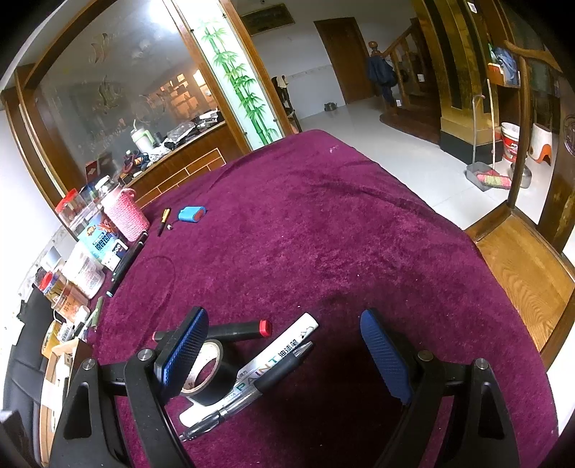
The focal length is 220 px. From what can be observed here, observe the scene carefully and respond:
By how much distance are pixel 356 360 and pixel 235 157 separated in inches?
46.60

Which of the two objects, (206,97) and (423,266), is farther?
(206,97)

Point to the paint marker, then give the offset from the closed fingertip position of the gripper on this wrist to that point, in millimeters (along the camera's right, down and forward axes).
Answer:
(273, 360), offset (-9, 46, 18)

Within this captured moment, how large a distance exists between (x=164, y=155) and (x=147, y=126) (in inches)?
12.23

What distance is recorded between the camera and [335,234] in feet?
0.77

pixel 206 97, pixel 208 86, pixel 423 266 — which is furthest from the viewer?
pixel 206 97

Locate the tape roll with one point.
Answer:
(205, 374)

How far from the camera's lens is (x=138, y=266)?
0.38 m

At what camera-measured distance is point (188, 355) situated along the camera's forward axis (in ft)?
0.27

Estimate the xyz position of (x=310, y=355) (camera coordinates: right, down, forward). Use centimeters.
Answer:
(2.0, 8.0, 15.2)

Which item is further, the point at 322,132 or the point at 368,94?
the point at 368,94

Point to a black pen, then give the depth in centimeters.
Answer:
(259, 389), 13.7 centimeters

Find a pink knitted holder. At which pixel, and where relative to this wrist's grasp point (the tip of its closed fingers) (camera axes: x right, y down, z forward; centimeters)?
(124,214), offset (-39.3, -11.9, 30.5)

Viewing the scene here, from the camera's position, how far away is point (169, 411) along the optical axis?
0.15 m

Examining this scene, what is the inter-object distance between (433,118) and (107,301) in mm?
2769

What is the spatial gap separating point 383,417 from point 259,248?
0.722ft

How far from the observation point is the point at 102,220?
0.43m

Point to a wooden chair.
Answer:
[521, 259]

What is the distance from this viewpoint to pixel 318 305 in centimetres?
18.2

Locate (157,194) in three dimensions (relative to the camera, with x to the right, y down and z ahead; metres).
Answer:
(-0.728, -0.309, 1.100)

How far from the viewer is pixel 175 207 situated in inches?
20.41

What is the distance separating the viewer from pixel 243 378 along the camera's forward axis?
5.61 inches

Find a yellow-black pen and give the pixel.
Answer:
(164, 221)
